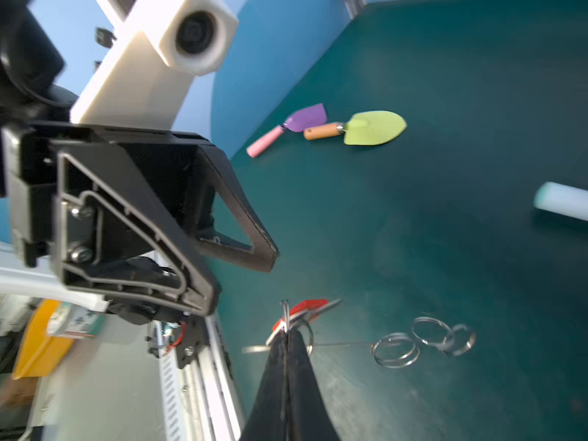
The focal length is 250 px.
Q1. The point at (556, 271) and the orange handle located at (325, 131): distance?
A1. 14.0 inches

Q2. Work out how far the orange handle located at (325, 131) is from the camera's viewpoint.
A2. 18.5 inches

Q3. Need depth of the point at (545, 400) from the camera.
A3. 8.6 inches

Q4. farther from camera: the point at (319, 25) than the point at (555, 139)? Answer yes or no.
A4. yes

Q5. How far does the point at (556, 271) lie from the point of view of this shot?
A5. 9.6 inches

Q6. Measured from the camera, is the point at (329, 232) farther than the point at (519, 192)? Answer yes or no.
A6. yes

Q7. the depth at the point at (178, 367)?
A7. 17.1 inches

